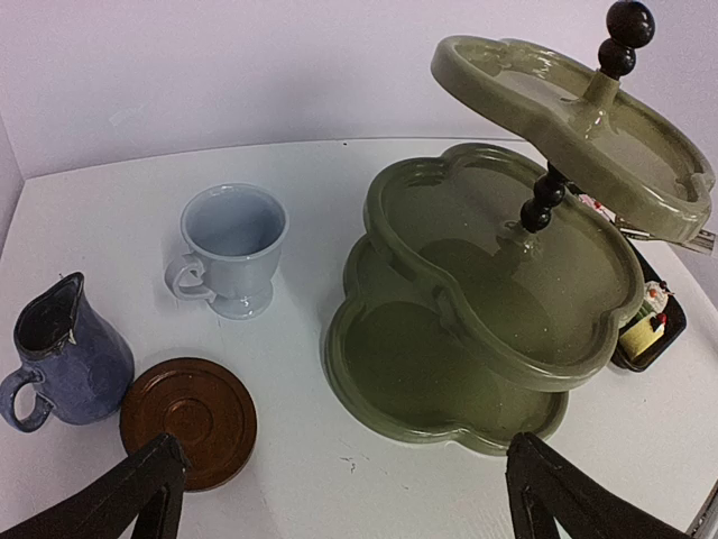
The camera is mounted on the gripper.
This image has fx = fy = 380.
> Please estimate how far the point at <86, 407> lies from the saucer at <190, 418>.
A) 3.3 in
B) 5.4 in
A)
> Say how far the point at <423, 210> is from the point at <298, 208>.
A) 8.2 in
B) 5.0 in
A)
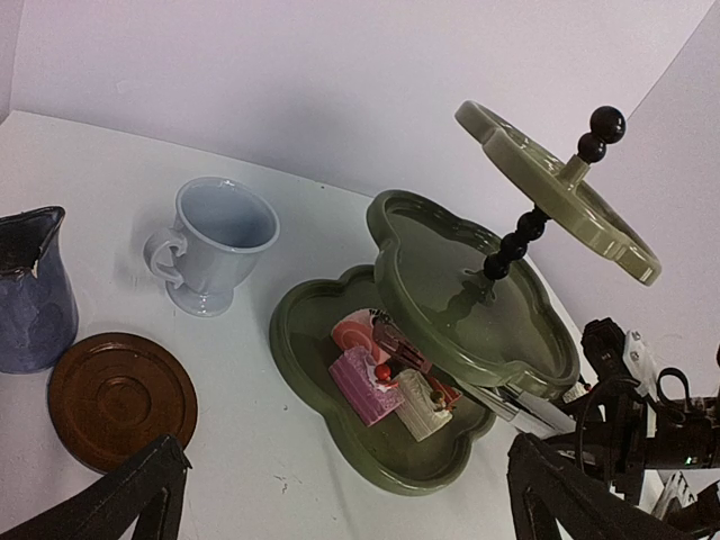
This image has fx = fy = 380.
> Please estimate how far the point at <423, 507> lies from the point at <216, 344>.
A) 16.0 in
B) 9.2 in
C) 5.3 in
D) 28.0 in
B)
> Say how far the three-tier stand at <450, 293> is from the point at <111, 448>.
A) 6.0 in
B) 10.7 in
B)
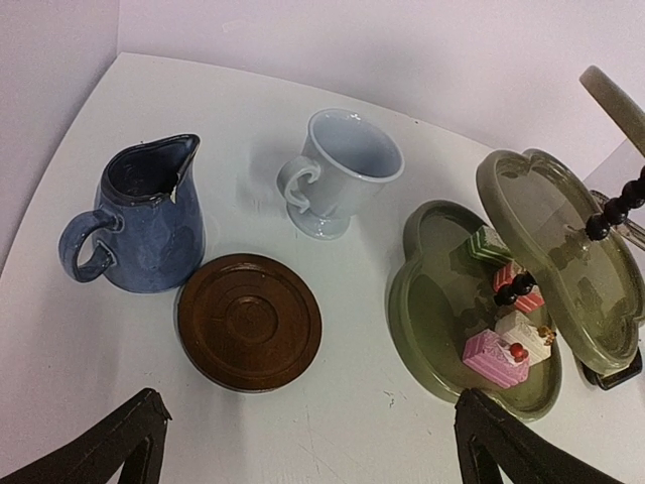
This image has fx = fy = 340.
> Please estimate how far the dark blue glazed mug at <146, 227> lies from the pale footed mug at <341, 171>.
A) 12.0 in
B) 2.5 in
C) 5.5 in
C)
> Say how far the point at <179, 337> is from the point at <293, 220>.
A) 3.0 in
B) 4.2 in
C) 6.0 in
C)
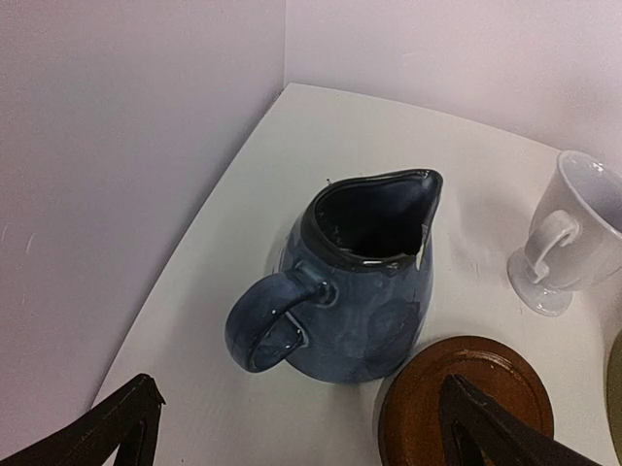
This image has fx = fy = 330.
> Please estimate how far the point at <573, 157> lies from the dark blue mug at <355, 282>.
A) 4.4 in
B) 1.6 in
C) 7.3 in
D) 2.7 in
C)
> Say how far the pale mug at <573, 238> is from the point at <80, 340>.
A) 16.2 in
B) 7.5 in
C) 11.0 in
C)
